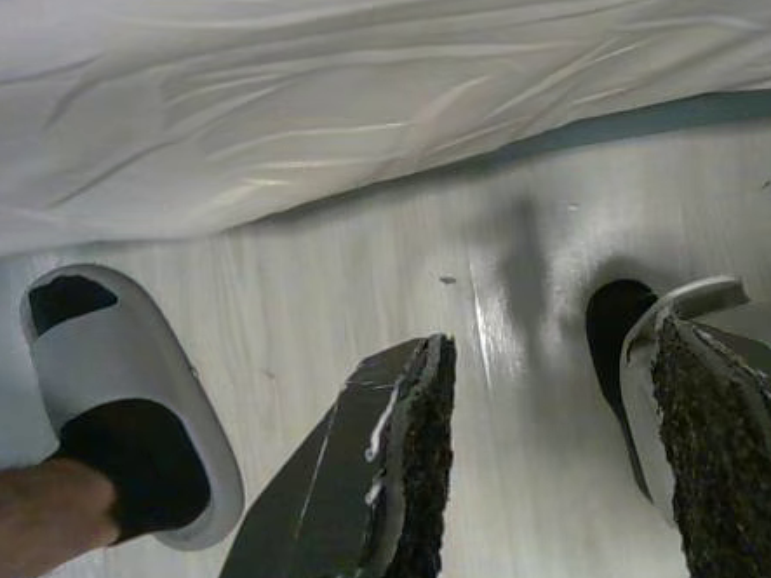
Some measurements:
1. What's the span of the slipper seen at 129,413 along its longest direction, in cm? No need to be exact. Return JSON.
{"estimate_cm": 25}
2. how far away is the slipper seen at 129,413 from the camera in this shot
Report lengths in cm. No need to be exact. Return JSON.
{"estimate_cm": 55}
